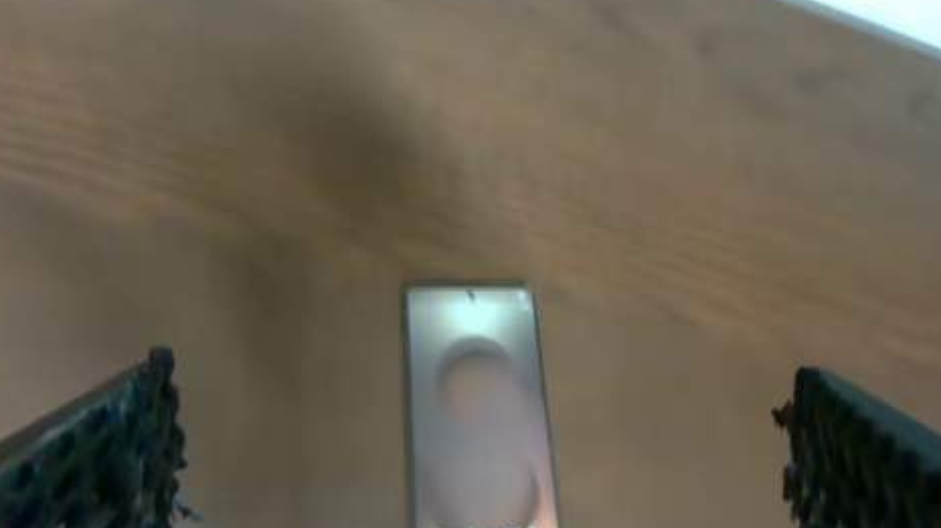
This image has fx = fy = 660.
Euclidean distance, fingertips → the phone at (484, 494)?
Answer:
My estimate: 27.7cm.
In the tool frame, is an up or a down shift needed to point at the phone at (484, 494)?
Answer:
Go down.
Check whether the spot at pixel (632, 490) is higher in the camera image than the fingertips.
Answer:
No.
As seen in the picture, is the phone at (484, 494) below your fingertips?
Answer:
Yes.
